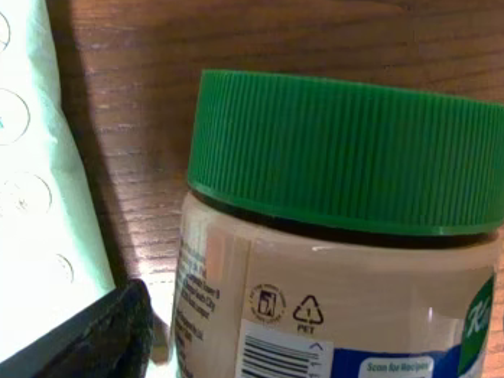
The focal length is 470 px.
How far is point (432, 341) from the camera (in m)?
0.074
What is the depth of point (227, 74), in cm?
7.8
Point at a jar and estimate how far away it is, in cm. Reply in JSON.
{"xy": [344, 209], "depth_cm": 7.0}
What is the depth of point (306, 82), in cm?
7.0
